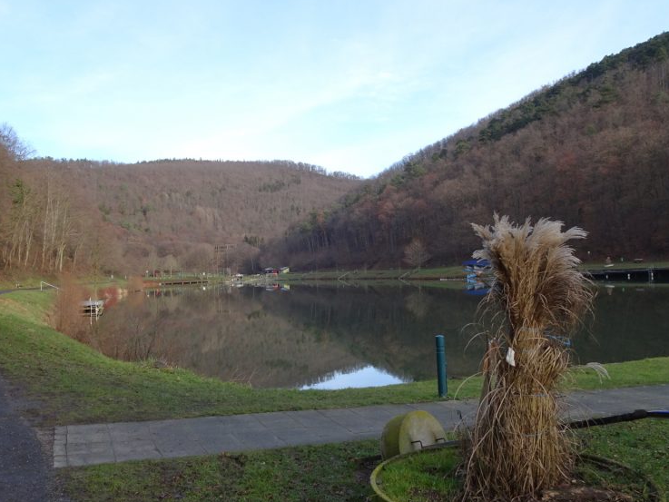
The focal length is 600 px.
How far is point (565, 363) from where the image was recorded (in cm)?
388

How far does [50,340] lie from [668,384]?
1392 cm

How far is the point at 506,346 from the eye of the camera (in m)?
3.85

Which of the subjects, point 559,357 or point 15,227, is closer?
point 559,357

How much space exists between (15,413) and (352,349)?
17.7 m

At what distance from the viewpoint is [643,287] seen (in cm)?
5465

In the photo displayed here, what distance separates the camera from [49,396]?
8591 mm

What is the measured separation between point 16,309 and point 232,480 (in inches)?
911

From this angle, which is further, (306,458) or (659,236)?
(659,236)

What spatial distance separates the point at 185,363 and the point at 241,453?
48.3ft

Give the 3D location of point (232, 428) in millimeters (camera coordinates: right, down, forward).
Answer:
(-1209, 2105, 7018)

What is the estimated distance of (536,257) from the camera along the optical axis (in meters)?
3.81

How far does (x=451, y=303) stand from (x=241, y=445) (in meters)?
39.4

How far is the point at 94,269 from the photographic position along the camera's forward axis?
7742 cm

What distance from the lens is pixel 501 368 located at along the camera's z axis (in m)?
3.81

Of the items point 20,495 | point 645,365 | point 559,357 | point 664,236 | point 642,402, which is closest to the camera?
point 559,357

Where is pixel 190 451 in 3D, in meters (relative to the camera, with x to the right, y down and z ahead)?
(-1.47, 2.05, 6.01)

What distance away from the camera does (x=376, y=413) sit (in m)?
7.97

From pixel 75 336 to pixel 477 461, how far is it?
68.0 ft

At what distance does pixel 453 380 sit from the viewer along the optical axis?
1152cm

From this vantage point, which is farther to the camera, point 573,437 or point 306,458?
point 306,458

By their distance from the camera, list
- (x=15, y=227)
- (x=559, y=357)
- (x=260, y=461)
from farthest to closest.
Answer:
(x=15, y=227), (x=260, y=461), (x=559, y=357)

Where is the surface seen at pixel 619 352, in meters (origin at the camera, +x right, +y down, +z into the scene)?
(8.98, 3.23, 19.41)
